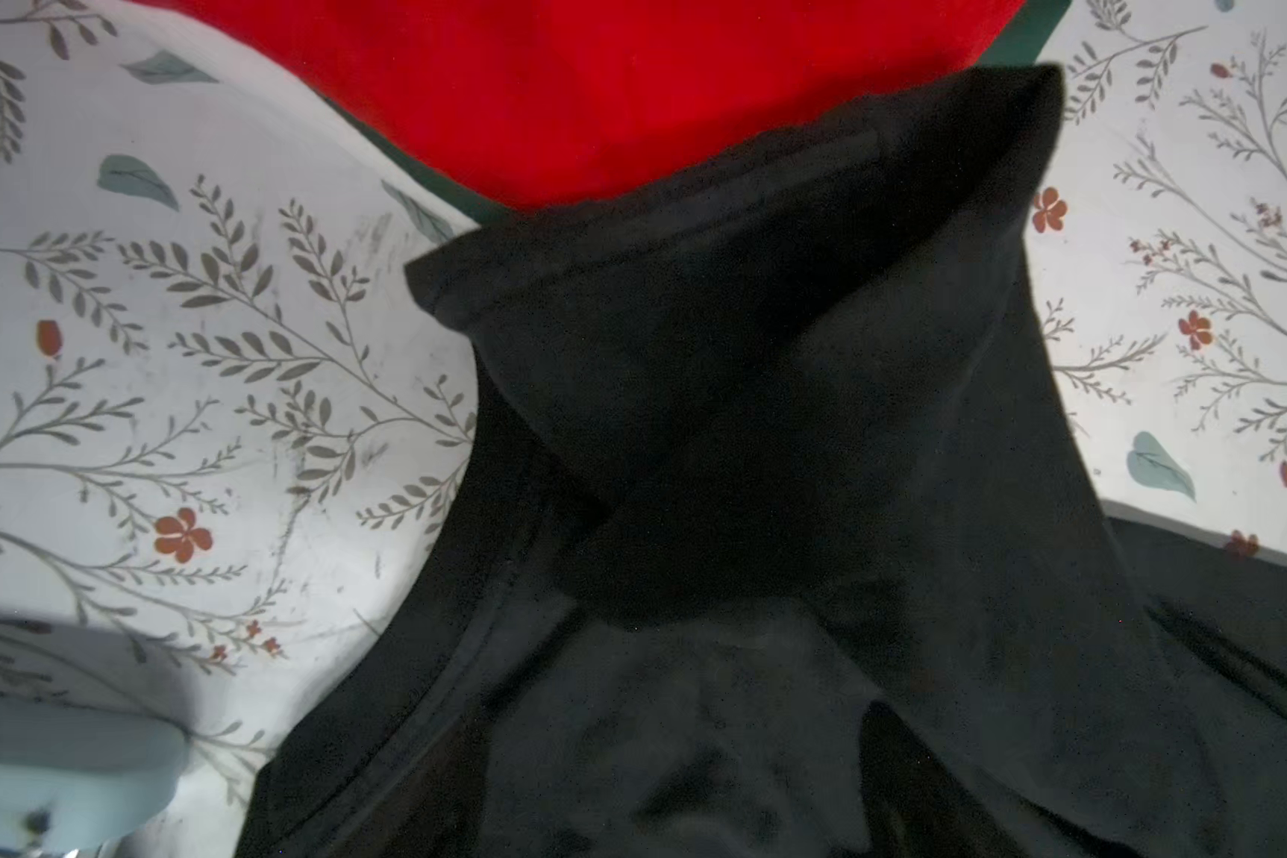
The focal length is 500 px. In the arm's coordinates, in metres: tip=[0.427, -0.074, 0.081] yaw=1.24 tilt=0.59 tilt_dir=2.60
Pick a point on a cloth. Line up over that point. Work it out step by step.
Cloth: at (564, 101)
Spot straight below the gripper: (640, 650)
Gap right in the image ≈ -0.022 m
Gap up in the image ≈ 0.126 m
Image right, in the arm's axes = (cos(yaw), sin(yaw)) = (cos(1.24), sin(1.24)) = (0.325, 0.946)
Image up, in the arm's axes = (-sin(yaw), cos(yaw)) = (-0.946, 0.325)
Move = gap right × image right + gap up × image up = -0.022 × (0.325, 0.946) + 0.126 × (-0.946, 0.325) = (-0.126, 0.020) m
Target = tip + move = (0.427, -0.074) + (-0.126, 0.020) = (0.301, -0.054) m
Length of the move = √((-0.126)² + 0.020²) = 0.128 m
Already lined up (within 0.02 m)? 0.128 ≥ 0.02, so no
